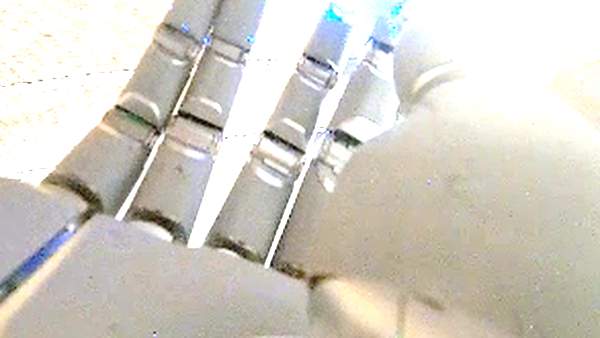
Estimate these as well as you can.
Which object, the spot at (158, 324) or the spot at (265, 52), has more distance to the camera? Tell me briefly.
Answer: The spot at (265, 52), it's more distant.
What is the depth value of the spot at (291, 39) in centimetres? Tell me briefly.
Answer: Somewhere near 68.3 centimetres.
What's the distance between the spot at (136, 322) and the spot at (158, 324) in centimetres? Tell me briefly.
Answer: Estimated: 0.3 centimetres.
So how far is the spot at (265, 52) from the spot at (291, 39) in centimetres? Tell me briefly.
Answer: About 4.6 centimetres apart.
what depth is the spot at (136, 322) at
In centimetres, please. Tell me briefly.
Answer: 5.9 centimetres from the camera.
